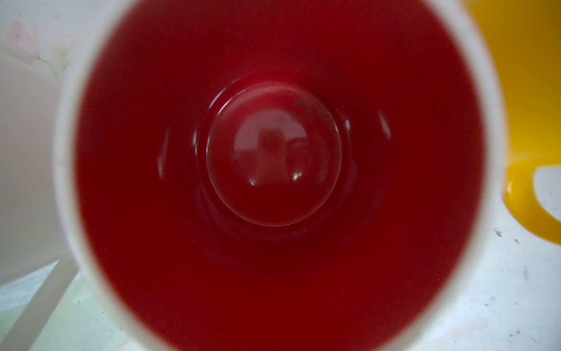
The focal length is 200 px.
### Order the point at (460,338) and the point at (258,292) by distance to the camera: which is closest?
point at (258,292)

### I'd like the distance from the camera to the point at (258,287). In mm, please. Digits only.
83

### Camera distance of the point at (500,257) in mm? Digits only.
131

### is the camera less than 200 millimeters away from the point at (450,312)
Yes

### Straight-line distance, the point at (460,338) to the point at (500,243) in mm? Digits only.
64

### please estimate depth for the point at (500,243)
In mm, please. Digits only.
131

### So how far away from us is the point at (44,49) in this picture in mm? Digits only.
146

